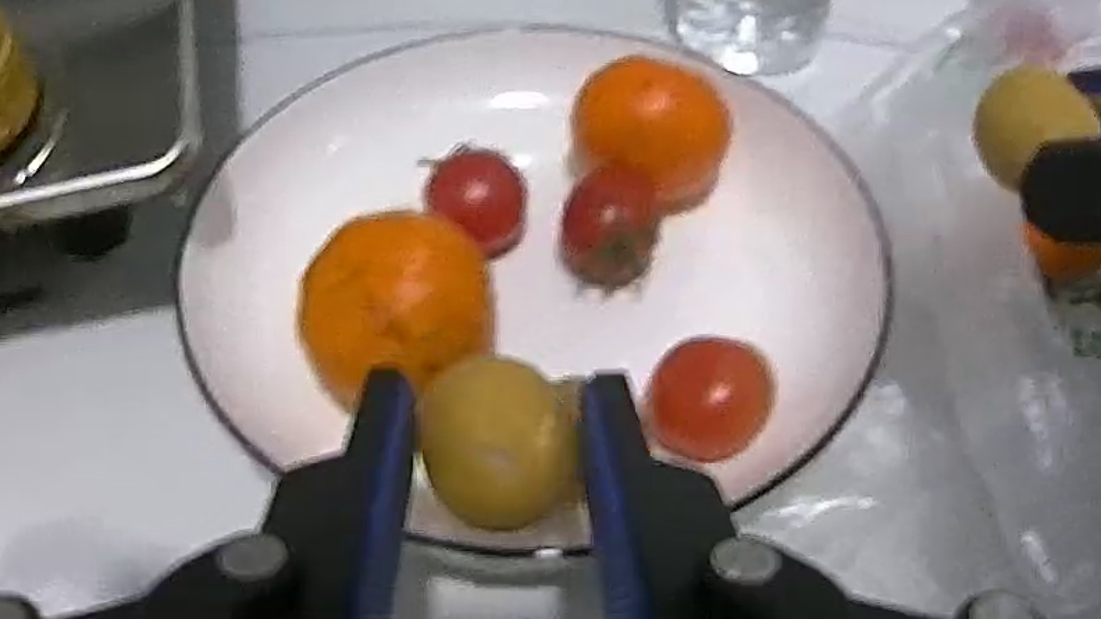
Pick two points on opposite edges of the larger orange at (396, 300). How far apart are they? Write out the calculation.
True size ~ 4.3 cm
Opposite edges: (297, 330), (487, 273)
Size in the image = sqrt((487 - 297)**2 + (330 - 273)**2) = 198 px
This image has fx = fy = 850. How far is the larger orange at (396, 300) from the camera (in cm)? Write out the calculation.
Depth = focal length * true size / size in the image = 850 * 4.3 / 198 = 18.5 cm
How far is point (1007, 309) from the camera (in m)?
0.214
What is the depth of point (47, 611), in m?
0.160
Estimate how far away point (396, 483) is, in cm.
10.0
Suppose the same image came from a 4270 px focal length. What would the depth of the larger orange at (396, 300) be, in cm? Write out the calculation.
Depth = focal length * true size / size in the image = 4270 * 4.3 / 198 = 92.7 cm
